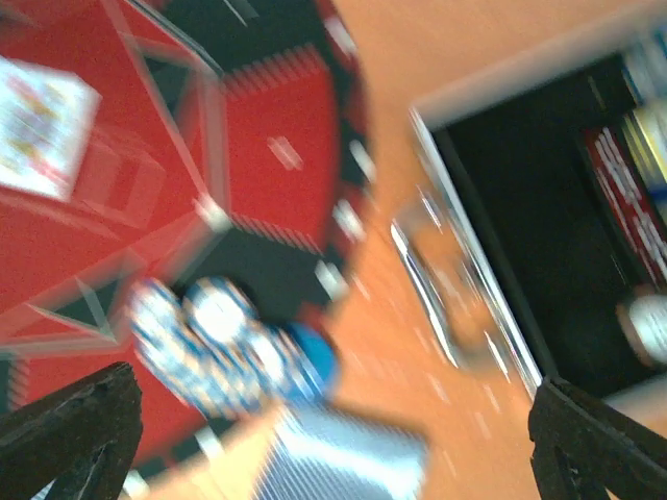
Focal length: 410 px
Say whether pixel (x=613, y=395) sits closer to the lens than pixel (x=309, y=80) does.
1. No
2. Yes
2
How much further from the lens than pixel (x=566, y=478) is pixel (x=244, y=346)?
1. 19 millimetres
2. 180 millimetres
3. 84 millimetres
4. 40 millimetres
2
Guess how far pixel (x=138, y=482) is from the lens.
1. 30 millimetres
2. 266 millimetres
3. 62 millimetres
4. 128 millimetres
2
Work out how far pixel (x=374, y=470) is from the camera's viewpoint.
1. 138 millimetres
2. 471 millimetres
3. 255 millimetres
3
